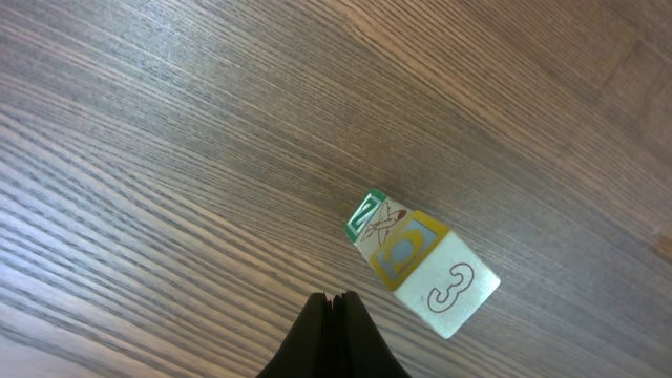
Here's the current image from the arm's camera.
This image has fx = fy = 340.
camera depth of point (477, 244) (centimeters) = 22.2
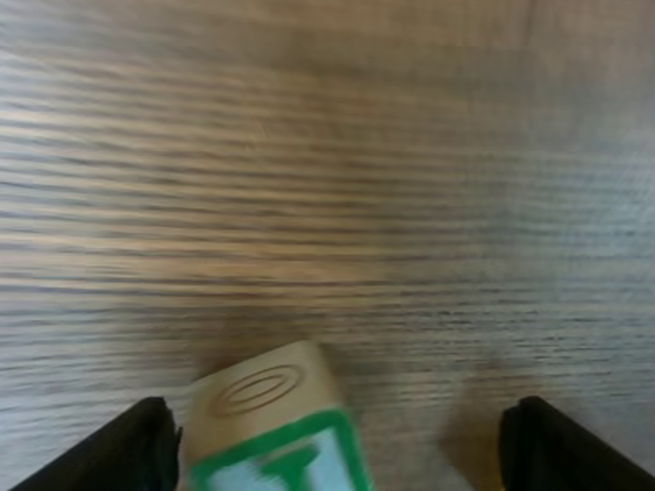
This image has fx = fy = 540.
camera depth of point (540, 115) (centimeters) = 12.5
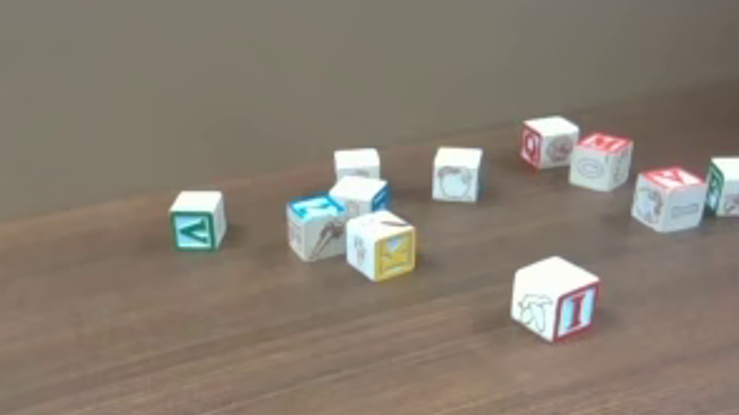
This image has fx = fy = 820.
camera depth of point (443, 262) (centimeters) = 51.3
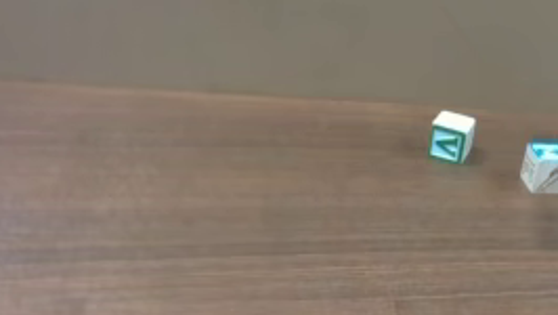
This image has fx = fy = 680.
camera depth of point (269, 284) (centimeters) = 39.5
